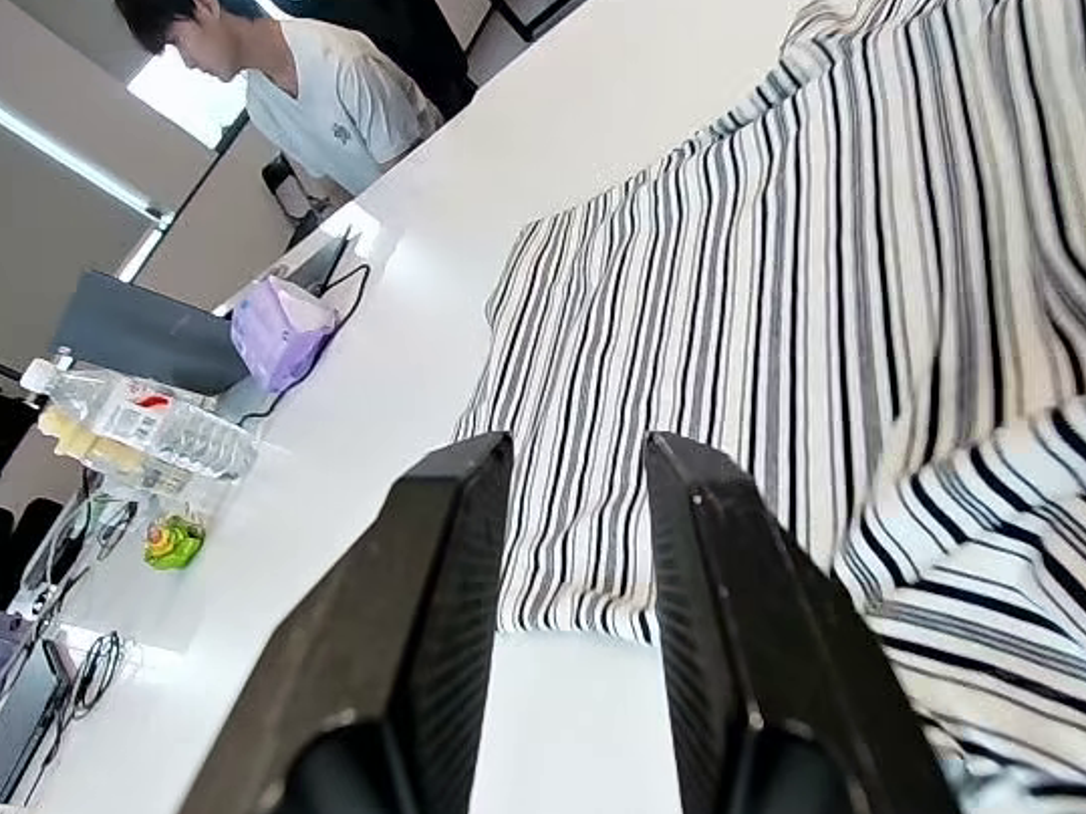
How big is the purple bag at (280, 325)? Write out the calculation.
True size ≈ 11.8 cm
Edges: (252, 372), (303, 290)
Size in the image = √((303 − 252)² + (372 − 290)²) = 97 px
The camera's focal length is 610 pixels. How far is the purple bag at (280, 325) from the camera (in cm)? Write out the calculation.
Distance = focal length × true size / size in the image = 610 × 11.8 / 97 = 74.2 cm
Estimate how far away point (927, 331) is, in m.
0.216
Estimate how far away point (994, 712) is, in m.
0.152
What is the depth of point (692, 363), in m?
0.288
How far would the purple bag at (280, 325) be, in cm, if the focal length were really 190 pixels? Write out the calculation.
Distance = focal length × true size / size in the image = 190 × 11.8 / 97 = 23.1 cm
